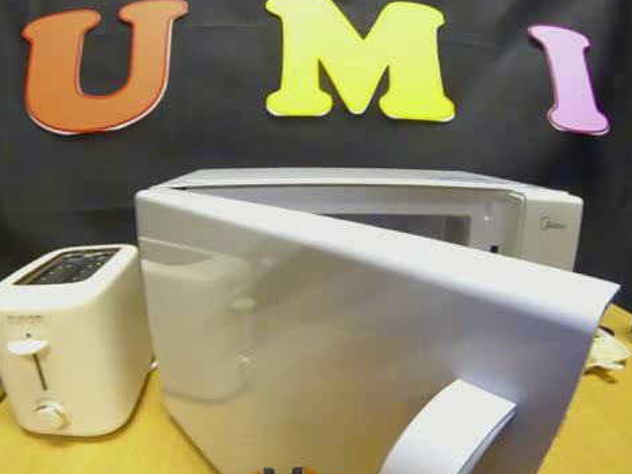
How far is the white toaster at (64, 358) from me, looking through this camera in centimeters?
roughly 29.5 cm
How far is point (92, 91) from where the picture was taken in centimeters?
roughly 63.1 cm
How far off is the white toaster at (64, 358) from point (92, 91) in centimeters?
roughly 54.8 cm
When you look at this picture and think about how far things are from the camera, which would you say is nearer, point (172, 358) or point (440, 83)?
point (172, 358)
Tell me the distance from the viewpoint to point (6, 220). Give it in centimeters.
roughly 60.9 cm
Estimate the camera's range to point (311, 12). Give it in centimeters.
roughly 70.4 cm
